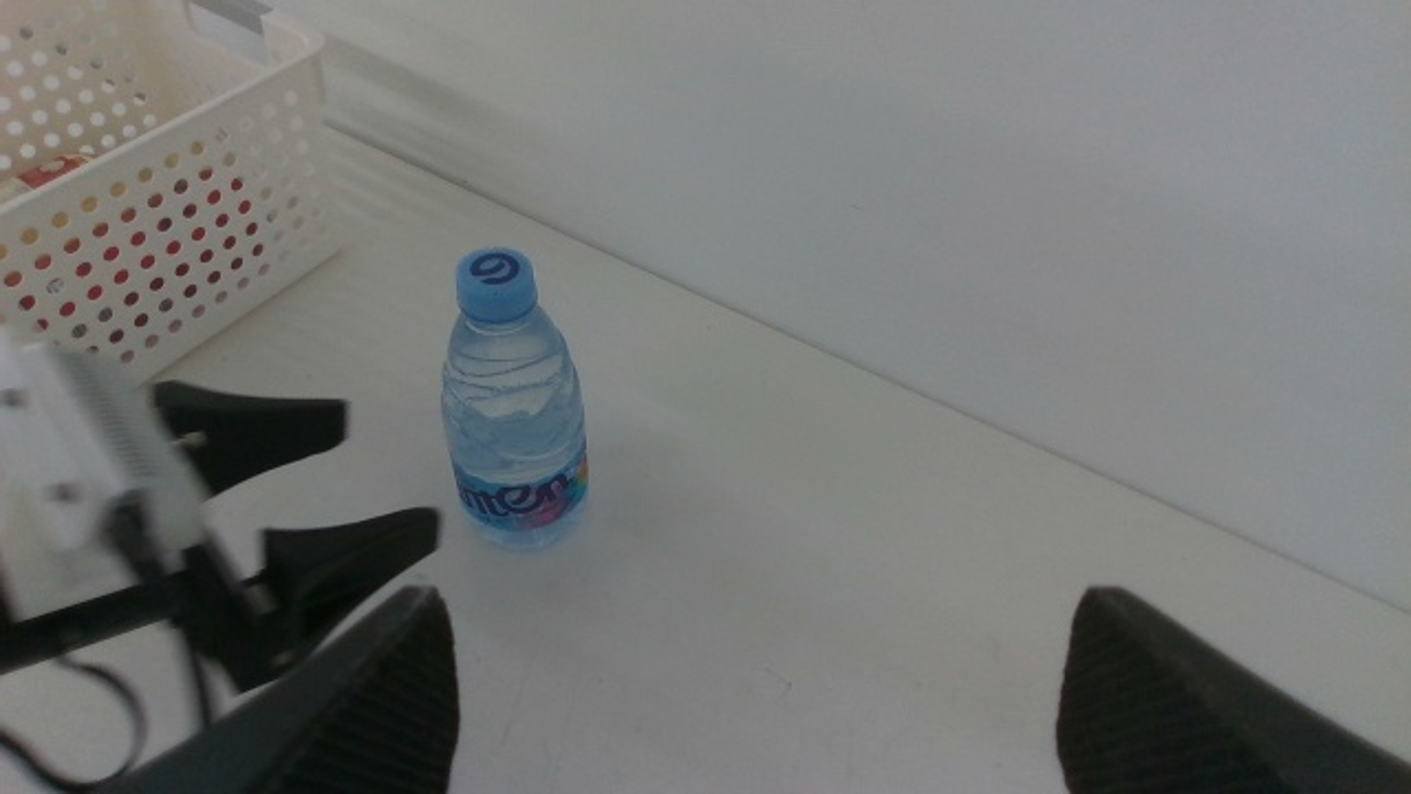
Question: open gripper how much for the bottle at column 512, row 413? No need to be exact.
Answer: Approximately 6 centimeters.

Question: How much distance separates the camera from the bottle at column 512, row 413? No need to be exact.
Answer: Around 44 centimeters.

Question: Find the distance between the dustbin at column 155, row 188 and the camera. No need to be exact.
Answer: Somewhere near 52 centimeters.

